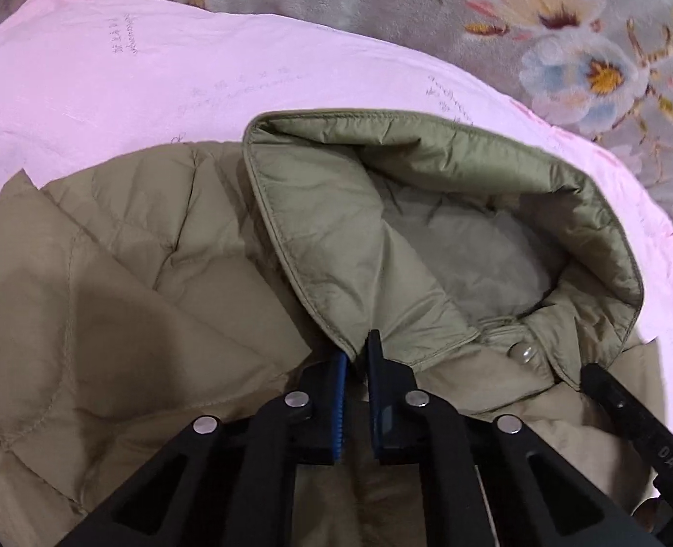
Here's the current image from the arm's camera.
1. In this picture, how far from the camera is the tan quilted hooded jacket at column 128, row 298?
Its depth is about 9.3 cm.
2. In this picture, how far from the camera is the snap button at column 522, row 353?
Its depth is about 13.2 cm.
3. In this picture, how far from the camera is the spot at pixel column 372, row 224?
Its depth is about 12.4 cm.
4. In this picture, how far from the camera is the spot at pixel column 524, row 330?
Its depth is about 14.1 cm.
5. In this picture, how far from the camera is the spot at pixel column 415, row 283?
Its depth is about 12.2 cm.
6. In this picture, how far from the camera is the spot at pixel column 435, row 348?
Its depth is about 12.1 cm.
